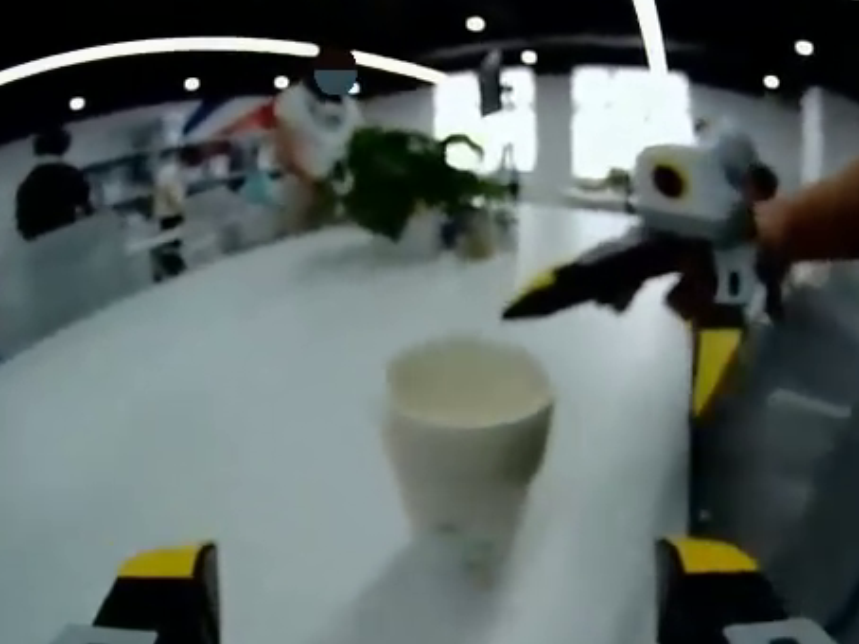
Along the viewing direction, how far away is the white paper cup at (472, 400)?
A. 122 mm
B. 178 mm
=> B
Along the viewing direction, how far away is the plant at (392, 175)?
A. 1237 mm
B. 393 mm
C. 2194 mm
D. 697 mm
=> D
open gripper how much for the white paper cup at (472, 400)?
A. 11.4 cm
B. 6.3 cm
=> B
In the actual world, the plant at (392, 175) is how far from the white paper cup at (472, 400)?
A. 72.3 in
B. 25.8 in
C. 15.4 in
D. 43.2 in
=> B
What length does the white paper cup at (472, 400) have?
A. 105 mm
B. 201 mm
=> A
